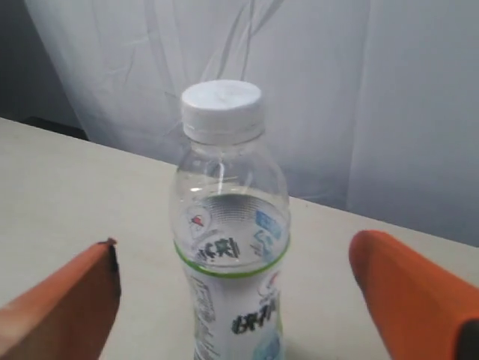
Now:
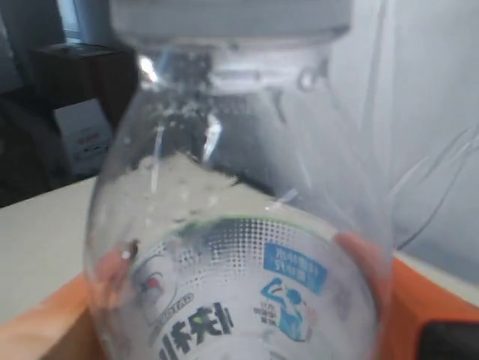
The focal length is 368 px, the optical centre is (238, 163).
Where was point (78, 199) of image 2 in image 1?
out of view
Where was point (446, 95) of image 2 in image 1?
out of view
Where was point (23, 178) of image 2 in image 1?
out of view
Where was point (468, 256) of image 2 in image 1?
[275, 148]
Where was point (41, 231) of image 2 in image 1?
out of view
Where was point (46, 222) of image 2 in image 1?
out of view
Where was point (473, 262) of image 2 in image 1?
[281, 153]
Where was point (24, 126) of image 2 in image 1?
out of view
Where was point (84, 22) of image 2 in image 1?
out of view
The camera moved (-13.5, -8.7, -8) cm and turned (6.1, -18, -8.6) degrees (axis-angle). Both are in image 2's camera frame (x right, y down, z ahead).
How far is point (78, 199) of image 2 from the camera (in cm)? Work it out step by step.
Same point in image 1: out of view, so can't triangulate
Depth ~ 78.3 cm
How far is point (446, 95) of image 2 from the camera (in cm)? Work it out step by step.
Same point in image 1: out of view, so can't triangulate
Depth ~ 51.0 cm
